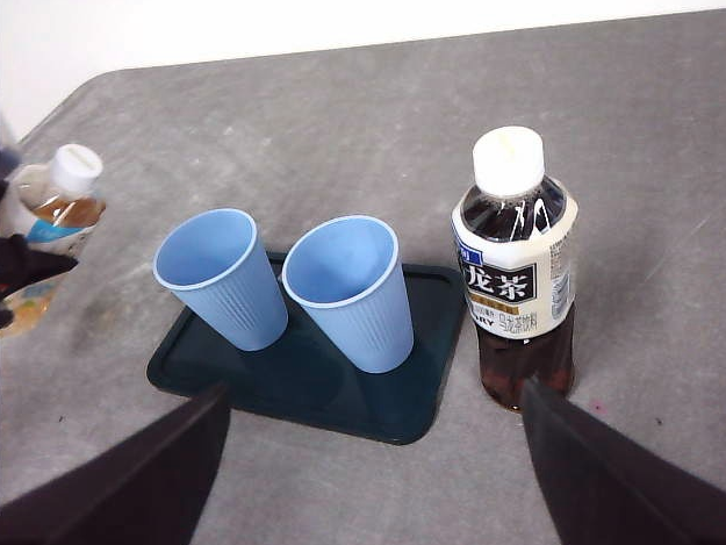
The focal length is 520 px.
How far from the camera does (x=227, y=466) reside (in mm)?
397

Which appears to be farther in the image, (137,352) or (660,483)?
(137,352)

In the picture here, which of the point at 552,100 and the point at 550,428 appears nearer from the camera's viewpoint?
the point at 550,428

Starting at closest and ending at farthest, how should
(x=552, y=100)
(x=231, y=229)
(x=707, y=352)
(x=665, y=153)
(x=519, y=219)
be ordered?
1. (x=519, y=219)
2. (x=707, y=352)
3. (x=231, y=229)
4. (x=665, y=153)
5. (x=552, y=100)

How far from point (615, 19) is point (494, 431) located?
21.95 inches

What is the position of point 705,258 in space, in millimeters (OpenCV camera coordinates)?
(265, -11, 401)

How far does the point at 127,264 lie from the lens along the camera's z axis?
0.587m

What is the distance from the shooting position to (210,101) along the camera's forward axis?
78.0cm

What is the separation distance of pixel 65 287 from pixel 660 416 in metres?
0.582

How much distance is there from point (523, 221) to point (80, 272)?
0.532 meters

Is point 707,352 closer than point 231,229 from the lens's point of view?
Yes

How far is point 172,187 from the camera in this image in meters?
0.662

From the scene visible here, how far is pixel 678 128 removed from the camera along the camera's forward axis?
1.626 feet

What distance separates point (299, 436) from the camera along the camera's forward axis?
397 mm

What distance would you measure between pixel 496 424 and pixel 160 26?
811 millimetres

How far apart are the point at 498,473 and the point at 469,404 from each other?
5.2cm

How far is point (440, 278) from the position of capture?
0.453 metres

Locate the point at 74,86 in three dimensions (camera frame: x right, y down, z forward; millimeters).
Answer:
(-539, -349, 999)

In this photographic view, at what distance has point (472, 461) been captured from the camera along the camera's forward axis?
0.351m

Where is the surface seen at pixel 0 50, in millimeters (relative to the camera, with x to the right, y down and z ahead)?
(-659, -404, 963)

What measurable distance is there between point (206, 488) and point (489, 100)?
581mm

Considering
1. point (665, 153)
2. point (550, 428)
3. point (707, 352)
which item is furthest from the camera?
point (665, 153)

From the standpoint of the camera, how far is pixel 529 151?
22.8cm
